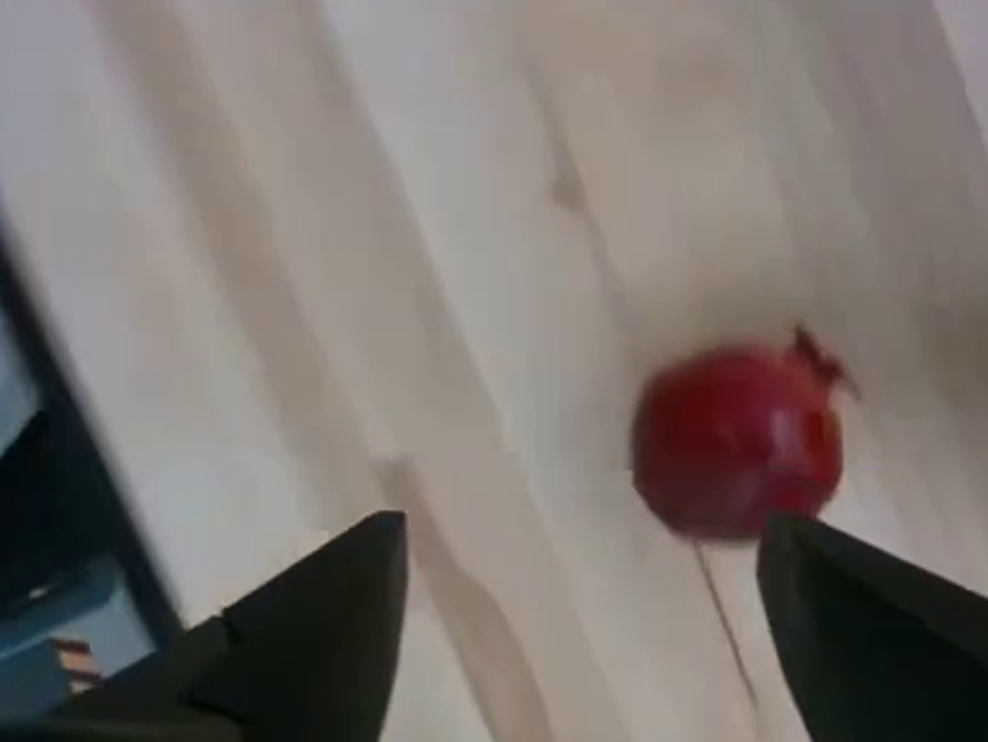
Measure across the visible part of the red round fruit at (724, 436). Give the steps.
Real size ≈ 4.6 cm
Edge pixels: (633, 436), (839, 436)
Size in the image = 839 − 633 = 206 px
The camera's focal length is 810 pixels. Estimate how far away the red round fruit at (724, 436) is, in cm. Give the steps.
Depth = focal length × real size / size in the image = 810 × 4.6 / 206 = 18.1 cm
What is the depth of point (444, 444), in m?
0.234
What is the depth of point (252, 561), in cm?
26.5
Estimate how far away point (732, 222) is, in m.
0.197
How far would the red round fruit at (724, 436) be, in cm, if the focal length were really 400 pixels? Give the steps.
Depth = focal length × real size / size in the image = 400 × 4.6 / 206 = 8.9 cm
